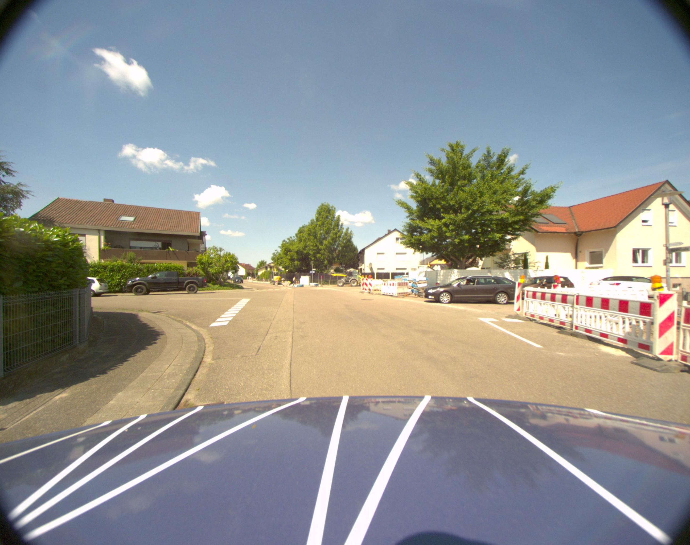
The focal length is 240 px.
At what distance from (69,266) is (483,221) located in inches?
696

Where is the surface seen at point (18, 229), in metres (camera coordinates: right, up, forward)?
(-5.06, 0.70, 3.74)

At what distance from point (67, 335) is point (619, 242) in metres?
29.5

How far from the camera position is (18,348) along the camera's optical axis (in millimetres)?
3712

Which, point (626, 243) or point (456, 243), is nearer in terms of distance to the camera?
point (456, 243)

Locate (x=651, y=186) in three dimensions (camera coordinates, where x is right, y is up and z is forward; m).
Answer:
(23.98, 6.92, 19.04)

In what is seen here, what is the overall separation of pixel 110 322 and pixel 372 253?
123 ft

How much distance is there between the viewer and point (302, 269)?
4639 cm

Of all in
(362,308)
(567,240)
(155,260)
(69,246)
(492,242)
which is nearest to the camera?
(69,246)

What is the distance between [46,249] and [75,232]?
101 feet

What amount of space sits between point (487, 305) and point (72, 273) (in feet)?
50.8

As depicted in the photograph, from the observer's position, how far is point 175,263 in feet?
97.8

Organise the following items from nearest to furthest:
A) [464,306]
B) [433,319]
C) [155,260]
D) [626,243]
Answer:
[433,319]
[464,306]
[626,243]
[155,260]

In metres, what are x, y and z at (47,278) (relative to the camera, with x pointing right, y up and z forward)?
(-5.03, -0.06, 4.08)

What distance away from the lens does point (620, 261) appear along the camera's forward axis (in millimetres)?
18378

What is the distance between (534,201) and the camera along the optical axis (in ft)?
49.4

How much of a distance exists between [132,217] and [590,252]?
4684 centimetres

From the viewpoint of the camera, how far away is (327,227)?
40.6 metres

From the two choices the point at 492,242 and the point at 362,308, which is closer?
the point at 362,308

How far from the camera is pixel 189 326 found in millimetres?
8407

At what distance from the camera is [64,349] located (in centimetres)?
455

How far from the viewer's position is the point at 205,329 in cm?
797

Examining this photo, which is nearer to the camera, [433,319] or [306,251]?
[433,319]
